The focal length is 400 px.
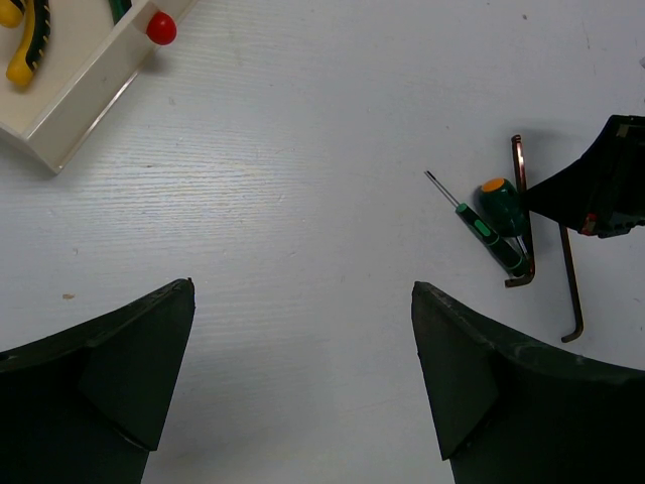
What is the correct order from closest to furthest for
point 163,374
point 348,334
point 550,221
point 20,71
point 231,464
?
point 163,374, point 20,71, point 231,464, point 348,334, point 550,221

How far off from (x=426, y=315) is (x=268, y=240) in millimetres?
198

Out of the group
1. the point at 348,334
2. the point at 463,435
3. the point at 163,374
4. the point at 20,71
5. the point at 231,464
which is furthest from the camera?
the point at 348,334

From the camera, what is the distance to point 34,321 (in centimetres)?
24.7

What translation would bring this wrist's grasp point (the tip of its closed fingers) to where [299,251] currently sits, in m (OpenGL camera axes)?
(-0.007, 0.012, -0.170)

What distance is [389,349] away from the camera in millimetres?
346

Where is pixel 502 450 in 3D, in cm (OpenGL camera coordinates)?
(3.6, -4.0, -7.6)

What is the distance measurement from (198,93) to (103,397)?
0.846 ft

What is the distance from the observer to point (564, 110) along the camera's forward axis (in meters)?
0.46

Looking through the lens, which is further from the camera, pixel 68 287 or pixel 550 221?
pixel 550 221

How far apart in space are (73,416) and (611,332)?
1.860 feet

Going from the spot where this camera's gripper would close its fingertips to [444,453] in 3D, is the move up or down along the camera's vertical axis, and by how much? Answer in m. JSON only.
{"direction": "down", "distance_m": 0.042}

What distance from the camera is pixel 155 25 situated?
0.807 ft

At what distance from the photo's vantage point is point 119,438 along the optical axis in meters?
0.10

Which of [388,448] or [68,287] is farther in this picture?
[388,448]

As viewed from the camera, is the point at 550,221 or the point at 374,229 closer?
the point at 374,229

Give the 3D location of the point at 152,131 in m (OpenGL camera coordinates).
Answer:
(-0.116, 0.082, -0.281)

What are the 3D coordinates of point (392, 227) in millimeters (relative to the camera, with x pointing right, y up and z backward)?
(70, 17, -356)

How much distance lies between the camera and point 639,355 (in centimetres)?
48.9

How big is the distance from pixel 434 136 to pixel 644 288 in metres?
0.37

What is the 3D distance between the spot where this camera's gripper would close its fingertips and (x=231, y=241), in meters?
0.16

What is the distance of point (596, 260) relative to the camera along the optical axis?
1.532 feet

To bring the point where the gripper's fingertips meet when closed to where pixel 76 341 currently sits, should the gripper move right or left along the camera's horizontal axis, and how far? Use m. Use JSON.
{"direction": "left", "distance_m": 0.048}

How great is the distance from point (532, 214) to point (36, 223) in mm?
453

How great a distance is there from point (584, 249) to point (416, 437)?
0.983 ft

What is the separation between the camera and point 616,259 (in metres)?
0.48

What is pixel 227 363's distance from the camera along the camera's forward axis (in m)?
0.29
